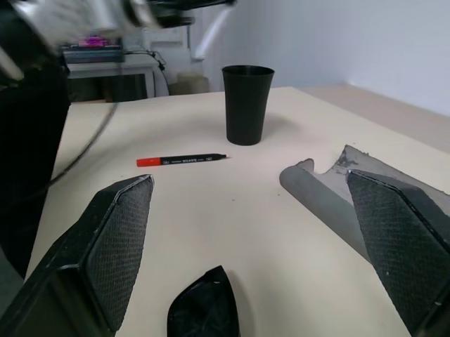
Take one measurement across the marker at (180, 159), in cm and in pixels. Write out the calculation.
Real span ≈ 12.8 cm
Edges: (136, 163), (226, 155)
Span in pixels = sqrt((226 - 136)^2 + (163 - 155)^2) = 90 px
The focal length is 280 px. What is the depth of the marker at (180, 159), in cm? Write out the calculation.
Distance = focal length * real span / span in pixels = 280 * 12.8 / 90 = 39.8 cm
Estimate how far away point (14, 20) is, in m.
0.257
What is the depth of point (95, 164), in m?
0.392
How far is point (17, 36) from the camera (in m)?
0.261
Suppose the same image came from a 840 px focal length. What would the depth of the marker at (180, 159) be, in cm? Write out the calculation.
Distance = focal length * real span / span in pixels = 840 * 12.8 / 90 = 119.5 cm
